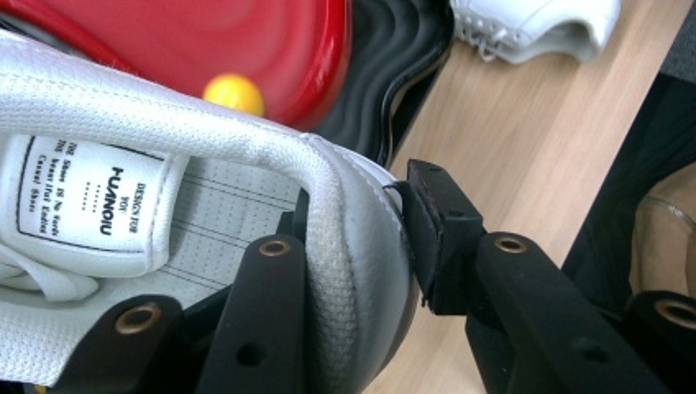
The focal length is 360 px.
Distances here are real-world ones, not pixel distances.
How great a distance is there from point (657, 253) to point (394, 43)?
0.404 metres

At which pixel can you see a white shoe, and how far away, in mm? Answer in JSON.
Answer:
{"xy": [247, 214], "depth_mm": 158}

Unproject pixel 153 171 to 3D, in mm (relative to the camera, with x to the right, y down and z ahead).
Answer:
(-79, -11, 144)

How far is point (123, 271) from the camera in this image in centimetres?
14.9

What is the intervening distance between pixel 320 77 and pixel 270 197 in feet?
0.289

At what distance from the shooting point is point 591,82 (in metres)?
0.462

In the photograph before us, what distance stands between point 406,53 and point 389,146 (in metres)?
0.114

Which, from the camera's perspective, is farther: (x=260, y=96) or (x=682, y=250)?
(x=682, y=250)

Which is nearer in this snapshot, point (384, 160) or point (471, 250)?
point (471, 250)

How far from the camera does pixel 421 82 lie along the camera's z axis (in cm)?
50.8

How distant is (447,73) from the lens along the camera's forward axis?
0.511 metres

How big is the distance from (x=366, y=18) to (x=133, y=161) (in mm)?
371

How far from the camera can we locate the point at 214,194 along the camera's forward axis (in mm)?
155

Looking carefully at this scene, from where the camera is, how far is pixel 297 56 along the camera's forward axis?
21.2 cm

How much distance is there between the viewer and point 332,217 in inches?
3.25

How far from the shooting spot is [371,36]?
0.429 meters

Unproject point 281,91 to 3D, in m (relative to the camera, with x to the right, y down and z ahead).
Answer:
(-0.039, -0.063, 0.210)

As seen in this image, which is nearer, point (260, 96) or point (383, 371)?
point (260, 96)
